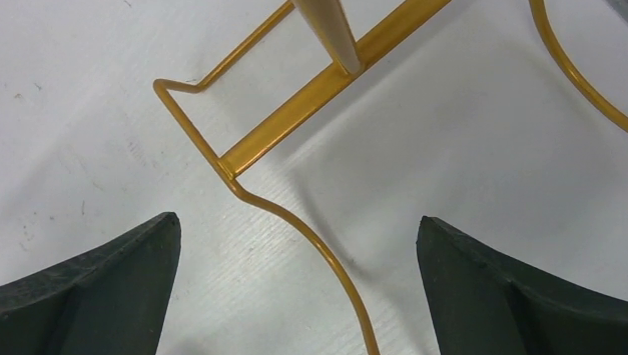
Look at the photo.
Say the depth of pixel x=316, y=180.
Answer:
Around 236 millimetres.
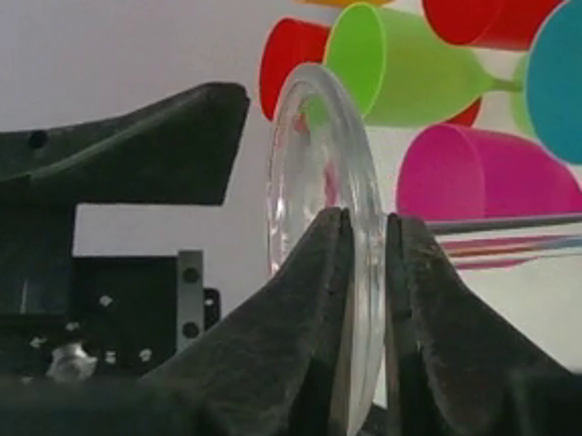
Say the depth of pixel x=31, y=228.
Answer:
Around 306 millimetres.
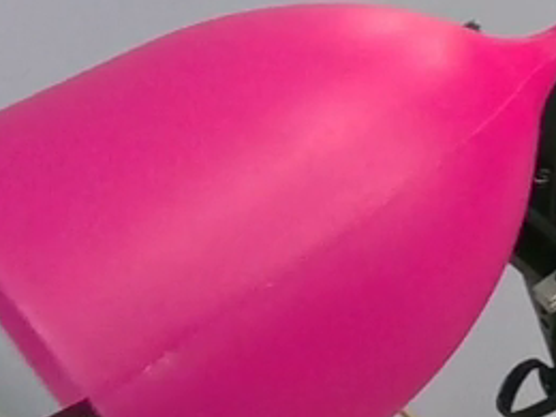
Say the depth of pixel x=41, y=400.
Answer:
Around 958 millimetres.
